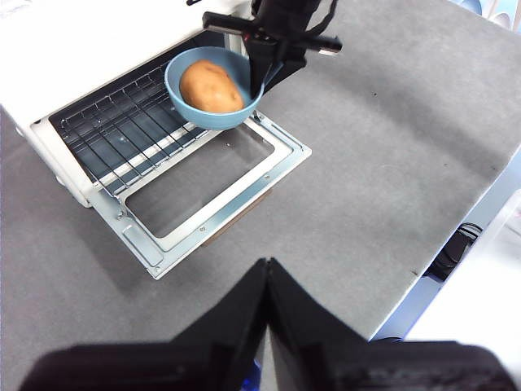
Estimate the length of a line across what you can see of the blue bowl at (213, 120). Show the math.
Physical span ≈ 11.9 cm
Opposite edges: (190, 50), (237, 125)
Span in pixels = √((237 − 190)² + (125 − 50)²) = 89 px
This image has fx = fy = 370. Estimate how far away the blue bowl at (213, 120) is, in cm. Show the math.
Depth = focal length × physical span ÷ span in pixels = 370 × 11.9 ÷ 89 = 49.5 cm
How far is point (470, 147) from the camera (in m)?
0.635
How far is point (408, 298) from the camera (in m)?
0.507
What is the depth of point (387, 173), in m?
0.603
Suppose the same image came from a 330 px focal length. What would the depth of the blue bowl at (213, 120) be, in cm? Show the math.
Depth = focal length × physical span ÷ span in pixels = 330 × 11.9 ÷ 89 = 44.1 cm
